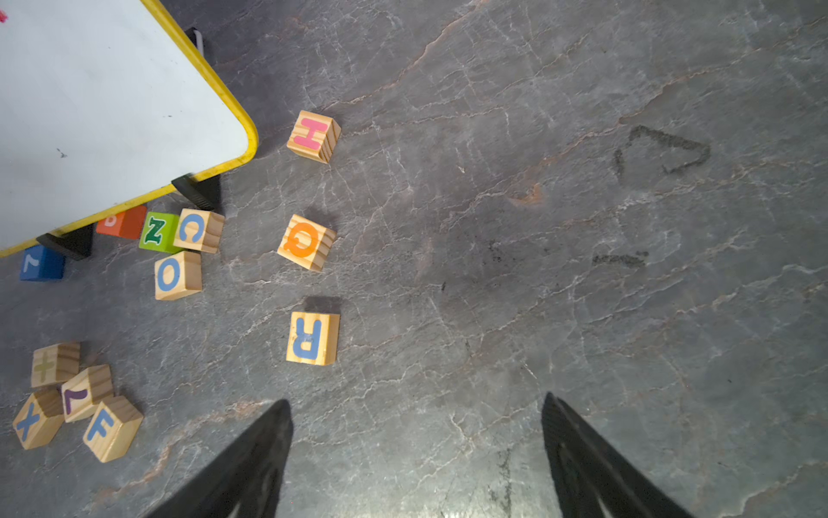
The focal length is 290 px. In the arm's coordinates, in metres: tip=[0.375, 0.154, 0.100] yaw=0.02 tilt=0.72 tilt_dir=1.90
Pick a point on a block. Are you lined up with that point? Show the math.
Block: at (110, 432)
Going straight down, the gripper lands at: (454, 373)
Error right in the picture ≈ -0.252 m
Error up in the picture ≈ -0.049 m
Picture right, in the arm's axes = (cos(yaw), sin(yaw)) = (cos(0.02), sin(0.02)) = (1.000, 0.020)
Picture up, in the arm's axes = (-sin(yaw), cos(yaw)) = (-0.020, 1.000)
Move = error right × picture right + error up × picture up = -0.252 × (1.000, 0.020) + (-0.049) × (-0.020, 1.000) = (-0.251, -0.054) m
New position = tip + move = (0.375, 0.154) + (-0.251, -0.054) = (0.124, 0.100) m
Distance to move = √((-0.251)² + (-0.054)²) = 0.257 m
Lined up (within 0.02 m)? 0.257 ≥ 0.02, so no
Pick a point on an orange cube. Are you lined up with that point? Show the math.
Orange cube: at (125, 225)
Going straight down, the gripper lands at: (454, 373)
Error right in the picture ≈ -0.279 m
Error up in the picture ≈ 0.101 m
Picture right, in the arm's axes = (cos(yaw), sin(yaw)) = (cos(0.02), sin(0.02)) = (1.000, 0.020)
Picture up, in the arm's axes = (-sin(yaw), cos(yaw)) = (-0.020, 1.000)
Move = error right × picture right + error up × picture up = -0.279 × (1.000, 0.020) + 0.101 × (-0.020, 1.000) = (-0.281, 0.095) m
New position = tip + move = (0.375, 0.154) + (-0.281, 0.095) = (0.094, 0.249) m
Distance to move = √((-0.281)² + 0.095²) = 0.297 m
Lined up (within 0.02 m)? 0.297 ≥ 0.02, so no
